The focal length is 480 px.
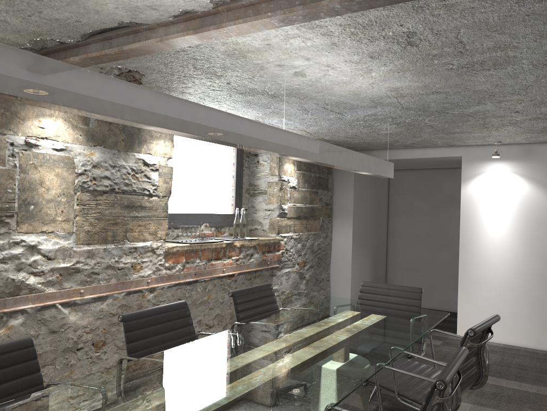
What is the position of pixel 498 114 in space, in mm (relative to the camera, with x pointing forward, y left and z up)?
(3659, -1719, 695)

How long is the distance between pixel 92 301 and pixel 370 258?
4.35 meters

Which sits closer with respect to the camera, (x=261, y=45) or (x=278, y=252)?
(x=261, y=45)

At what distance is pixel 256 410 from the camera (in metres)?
1.59

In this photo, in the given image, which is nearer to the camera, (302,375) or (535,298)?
(302,375)

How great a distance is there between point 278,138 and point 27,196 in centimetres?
157

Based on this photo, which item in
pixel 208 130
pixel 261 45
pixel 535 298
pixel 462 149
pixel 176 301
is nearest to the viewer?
pixel 208 130

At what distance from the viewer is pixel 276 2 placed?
1.73 meters

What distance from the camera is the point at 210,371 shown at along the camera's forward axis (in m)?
1.96

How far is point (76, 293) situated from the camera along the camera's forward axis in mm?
2970

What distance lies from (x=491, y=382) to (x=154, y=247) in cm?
294

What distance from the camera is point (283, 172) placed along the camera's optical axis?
5142 millimetres

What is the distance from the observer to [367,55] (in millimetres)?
2352

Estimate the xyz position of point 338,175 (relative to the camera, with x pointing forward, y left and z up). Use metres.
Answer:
(6.20, -0.84, 0.39)

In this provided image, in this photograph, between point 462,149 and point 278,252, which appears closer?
point 278,252

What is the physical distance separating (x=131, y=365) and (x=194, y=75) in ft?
5.41

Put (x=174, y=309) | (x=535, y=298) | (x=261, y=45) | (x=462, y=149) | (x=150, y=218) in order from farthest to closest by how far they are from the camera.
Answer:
(x=462, y=149), (x=535, y=298), (x=150, y=218), (x=174, y=309), (x=261, y=45)

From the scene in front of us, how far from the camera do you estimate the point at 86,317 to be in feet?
10.1

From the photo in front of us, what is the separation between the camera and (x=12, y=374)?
1812mm

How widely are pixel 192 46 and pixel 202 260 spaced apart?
6.93ft

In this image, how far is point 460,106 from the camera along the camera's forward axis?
3417 millimetres

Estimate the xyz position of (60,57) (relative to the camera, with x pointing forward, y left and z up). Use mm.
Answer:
(2407, 1073, 743)

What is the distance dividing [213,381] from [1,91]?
127cm
